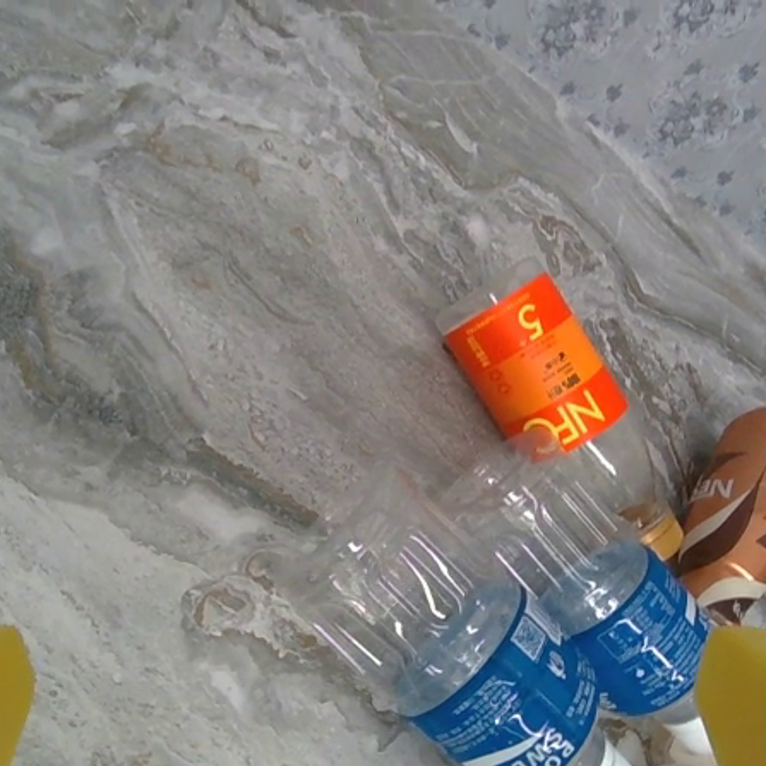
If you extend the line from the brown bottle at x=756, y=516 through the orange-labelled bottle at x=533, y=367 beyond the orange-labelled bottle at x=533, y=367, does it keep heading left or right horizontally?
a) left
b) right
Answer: a) left
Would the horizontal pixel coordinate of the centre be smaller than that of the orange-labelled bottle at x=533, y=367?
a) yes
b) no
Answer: a) yes
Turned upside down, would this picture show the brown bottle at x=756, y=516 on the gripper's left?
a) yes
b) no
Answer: a) yes
